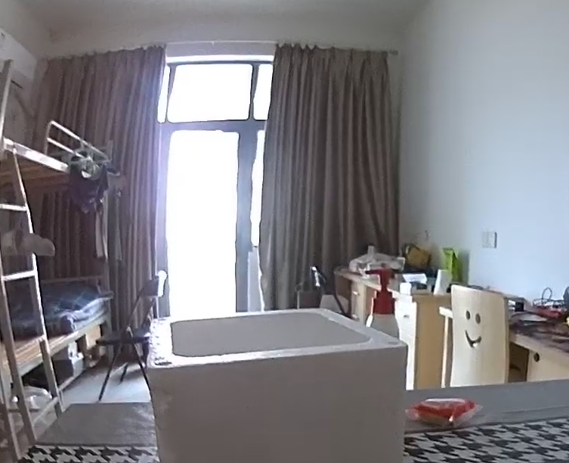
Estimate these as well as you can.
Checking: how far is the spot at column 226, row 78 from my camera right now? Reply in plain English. The camera is 4.19 meters from the spot at column 226, row 78.
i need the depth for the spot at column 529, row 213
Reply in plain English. Its depth is about 2.02 meters.
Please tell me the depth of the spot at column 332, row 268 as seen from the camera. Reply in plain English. The spot at column 332, row 268 sits about 3.99 meters away.
